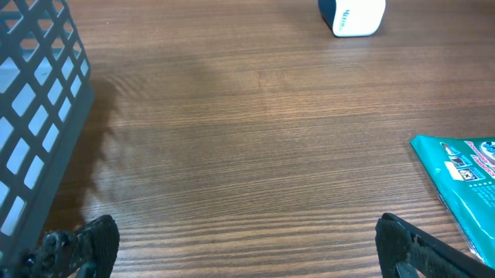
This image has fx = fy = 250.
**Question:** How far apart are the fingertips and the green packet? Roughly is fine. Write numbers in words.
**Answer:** Twenty-eight centimetres

